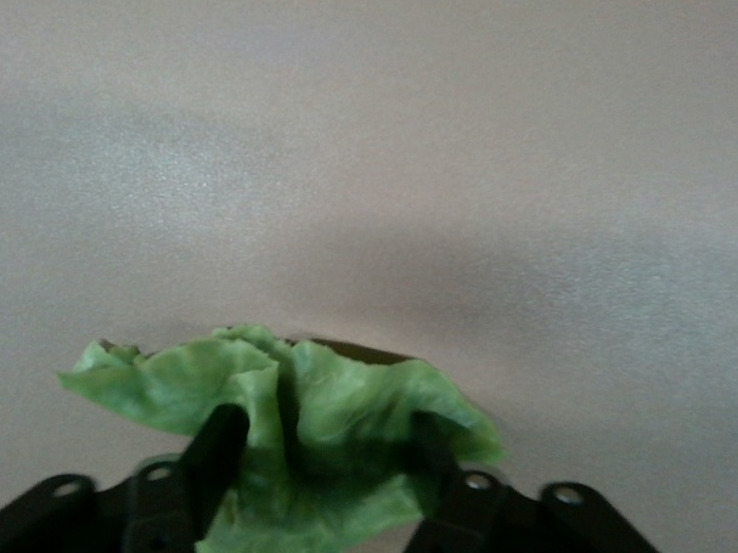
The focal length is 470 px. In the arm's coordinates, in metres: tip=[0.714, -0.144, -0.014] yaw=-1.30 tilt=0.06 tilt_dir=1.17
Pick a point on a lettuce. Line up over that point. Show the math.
Lettuce: at (314, 436)
Where the gripper would land: (323, 444)
Error right in the image ≈ 0.001 m
Error up in the image ≈ 0.016 m
Image right, in the arm's axes = (cos(yaw), sin(yaw)) = (cos(-1.30), sin(-1.30)) = (0.267, -0.964)
Image up, in the arm's axes = (-sin(yaw), cos(yaw)) = (0.964, 0.267)
Move = error right × image right + error up × image up = 0.001 × (0.267, -0.964) + 0.016 × (0.964, 0.267) = (0.016, 0.003) m
Goal = tip + move = (0.714, -0.144) + (0.016, 0.003) = (0.730, -0.141) m
Length of the move = √(0.016² + 0.003²) = 0.016 m
Lined up already (within 0.02 m)? 0.016 < 0.02, so yes
